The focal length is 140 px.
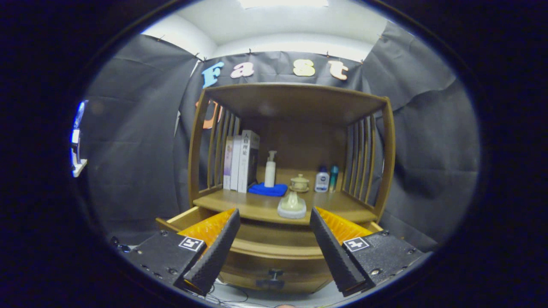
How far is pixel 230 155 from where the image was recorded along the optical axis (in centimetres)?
51.3

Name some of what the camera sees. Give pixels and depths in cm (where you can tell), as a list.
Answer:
- wooden bench [257,207]: 36.9 cm
- pulled-out wooden drawer [274,246]

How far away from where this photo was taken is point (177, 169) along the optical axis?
0.939 m

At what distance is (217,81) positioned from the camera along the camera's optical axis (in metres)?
1.033

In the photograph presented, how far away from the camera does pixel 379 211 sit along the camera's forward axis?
0.270 metres

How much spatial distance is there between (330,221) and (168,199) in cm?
120.8

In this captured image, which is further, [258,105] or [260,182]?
[260,182]

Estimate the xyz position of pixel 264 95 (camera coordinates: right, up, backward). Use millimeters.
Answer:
(-41, 220, -397)

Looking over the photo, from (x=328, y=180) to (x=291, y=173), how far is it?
17.9cm

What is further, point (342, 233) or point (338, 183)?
point (338, 183)

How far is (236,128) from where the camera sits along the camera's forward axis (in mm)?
618

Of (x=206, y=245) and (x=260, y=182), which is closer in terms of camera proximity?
(x=206, y=245)

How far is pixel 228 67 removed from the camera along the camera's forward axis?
41.36 inches

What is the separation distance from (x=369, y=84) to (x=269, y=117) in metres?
1.143

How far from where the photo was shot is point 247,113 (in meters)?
0.577

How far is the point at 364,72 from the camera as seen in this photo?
953mm

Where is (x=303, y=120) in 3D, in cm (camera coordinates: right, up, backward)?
(12.0, 19.3, -62.5)

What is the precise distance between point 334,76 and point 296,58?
1.529 feet
